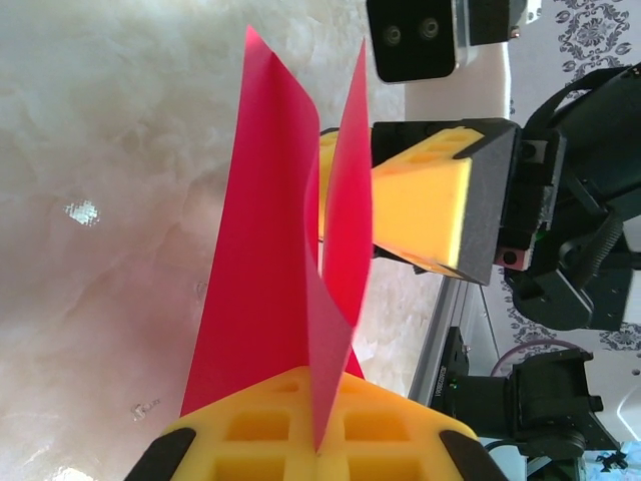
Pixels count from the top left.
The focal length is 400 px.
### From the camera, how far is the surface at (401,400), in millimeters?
74 millimeters.

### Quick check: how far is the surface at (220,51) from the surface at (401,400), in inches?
7.7 inches.

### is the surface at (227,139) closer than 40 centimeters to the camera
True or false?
True.

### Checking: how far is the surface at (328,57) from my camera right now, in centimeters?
31.1 centimeters.

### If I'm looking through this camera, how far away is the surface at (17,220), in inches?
4.6 inches.

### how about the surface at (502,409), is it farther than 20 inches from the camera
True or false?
False.

